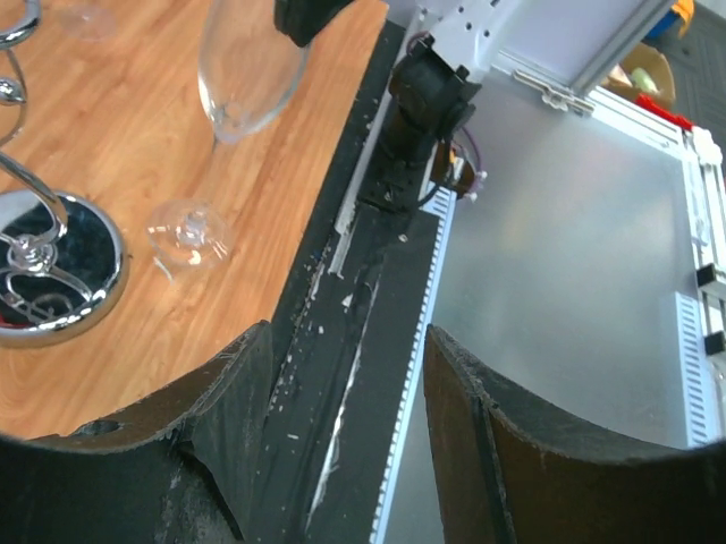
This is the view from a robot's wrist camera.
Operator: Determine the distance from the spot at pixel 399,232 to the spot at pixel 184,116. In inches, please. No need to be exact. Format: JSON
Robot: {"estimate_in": 11}
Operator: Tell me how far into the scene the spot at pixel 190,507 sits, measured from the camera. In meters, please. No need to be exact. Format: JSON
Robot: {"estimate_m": 0.07}
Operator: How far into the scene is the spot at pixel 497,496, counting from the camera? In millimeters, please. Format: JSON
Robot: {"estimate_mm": 75}
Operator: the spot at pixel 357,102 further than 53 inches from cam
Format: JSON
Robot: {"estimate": false}
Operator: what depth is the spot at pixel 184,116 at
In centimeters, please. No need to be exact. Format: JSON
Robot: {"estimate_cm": 54}
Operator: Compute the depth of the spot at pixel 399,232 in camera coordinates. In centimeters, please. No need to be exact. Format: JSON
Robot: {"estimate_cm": 56}
